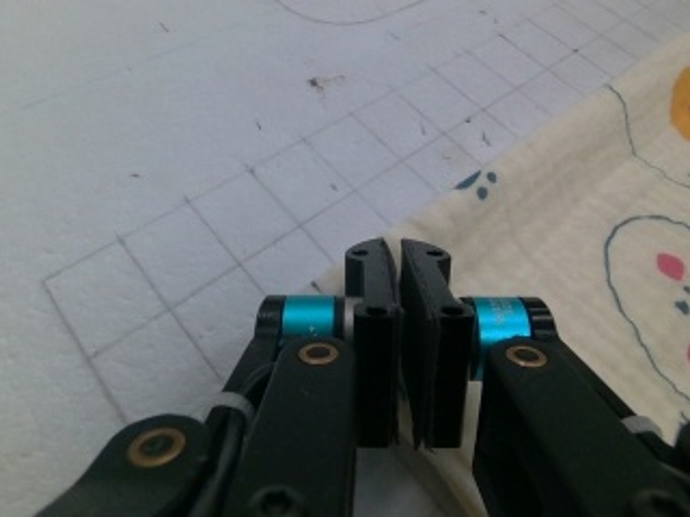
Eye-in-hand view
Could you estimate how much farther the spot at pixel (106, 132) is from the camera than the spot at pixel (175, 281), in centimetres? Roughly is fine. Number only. 2
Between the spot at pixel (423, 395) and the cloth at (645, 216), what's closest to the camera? spot at pixel (423, 395)
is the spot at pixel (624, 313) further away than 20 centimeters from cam nope
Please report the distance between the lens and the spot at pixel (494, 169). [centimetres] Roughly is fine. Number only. 12
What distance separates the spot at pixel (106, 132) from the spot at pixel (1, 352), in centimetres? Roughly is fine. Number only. 7
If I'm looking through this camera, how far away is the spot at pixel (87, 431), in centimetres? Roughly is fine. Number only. 10
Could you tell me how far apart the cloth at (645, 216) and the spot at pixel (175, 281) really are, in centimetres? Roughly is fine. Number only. 13
